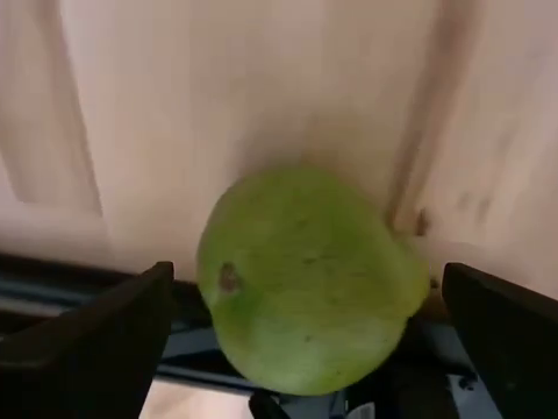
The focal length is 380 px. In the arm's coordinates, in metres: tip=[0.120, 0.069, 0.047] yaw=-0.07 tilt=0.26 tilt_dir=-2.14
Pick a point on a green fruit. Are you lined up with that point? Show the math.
Green fruit: at (306, 279)
Going straight down, the gripper lands at: (315, 269)
Error right in the image ~ -0.002 m
Error up in the image ~ -0.002 m
Image right, in the arm's axes = (cos(yaw), sin(yaw)) = (cos(-0.07), sin(-0.07)) = (0.998, -0.070)
Image up, in the arm's axes = (-sin(yaw), cos(yaw)) = (0.070, 0.998)
Move = error right * image right + error up * image up = -0.002 * (0.998, -0.070) + (-0.002) * (0.070, 0.998) = (-0.002, -0.002) m
Target = tip + move = (0.120, 0.069) + (-0.002, -0.002) = (0.118, 0.067) m
Length of the move = sqrt((-0.002)**2 + (-0.002)**2) = 0.003 m
Lined up (within 0.02 m)? 0.003 < 0.02, so yes
